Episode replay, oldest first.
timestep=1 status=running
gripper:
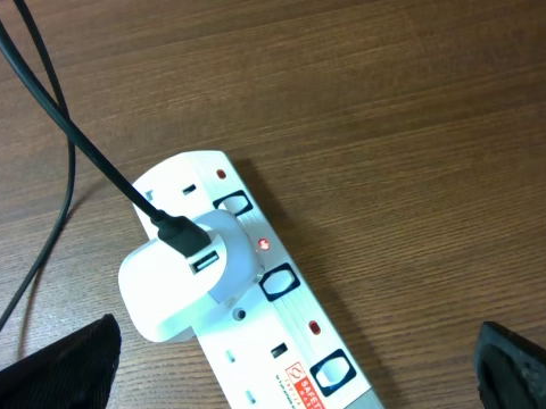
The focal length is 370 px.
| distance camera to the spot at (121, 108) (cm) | 29.5 |
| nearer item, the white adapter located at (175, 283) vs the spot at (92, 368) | spot at (92, 368) |
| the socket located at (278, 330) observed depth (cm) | 19.3 |
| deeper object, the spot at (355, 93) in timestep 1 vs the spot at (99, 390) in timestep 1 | spot at (355, 93) in timestep 1 |
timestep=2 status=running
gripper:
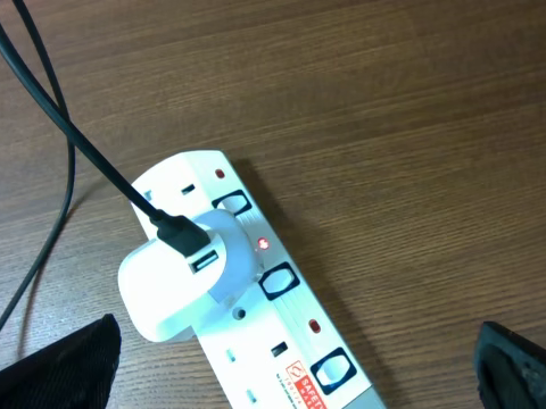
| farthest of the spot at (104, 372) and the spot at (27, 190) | spot at (27, 190) |
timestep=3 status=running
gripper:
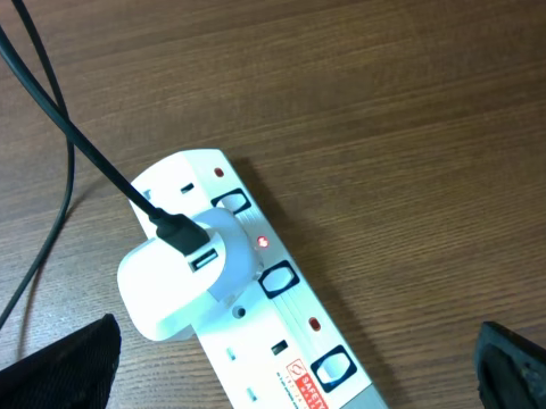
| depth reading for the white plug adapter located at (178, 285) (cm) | 17.8 |
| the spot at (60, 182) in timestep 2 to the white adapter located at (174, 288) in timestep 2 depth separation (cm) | 10.3 |
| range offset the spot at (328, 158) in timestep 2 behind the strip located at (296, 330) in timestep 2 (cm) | 5.7 |
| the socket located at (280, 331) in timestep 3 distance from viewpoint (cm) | 19.2 |
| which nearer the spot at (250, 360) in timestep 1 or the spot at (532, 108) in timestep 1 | spot at (250, 360) in timestep 1 |
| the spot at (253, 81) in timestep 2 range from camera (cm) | 28.1 |
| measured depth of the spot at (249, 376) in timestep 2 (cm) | 18.8 |
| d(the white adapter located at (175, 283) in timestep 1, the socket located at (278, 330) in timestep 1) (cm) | 5.8 |
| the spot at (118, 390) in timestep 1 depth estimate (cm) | 22.3 |
